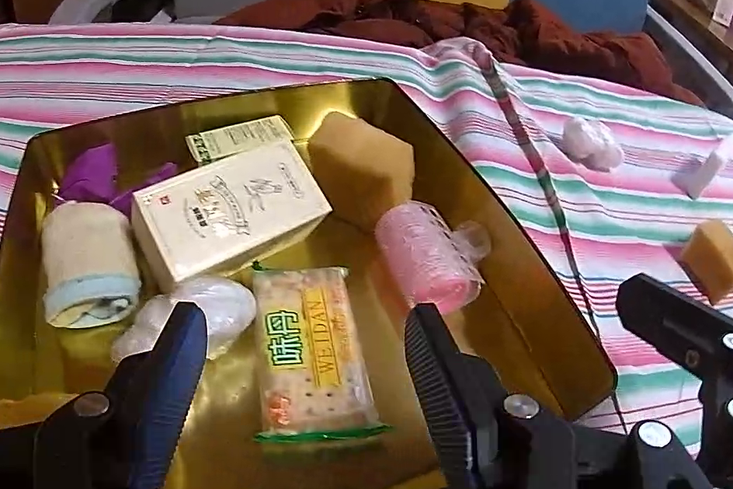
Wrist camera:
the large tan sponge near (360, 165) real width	7.0 centimeters.
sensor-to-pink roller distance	24.9 centimeters.
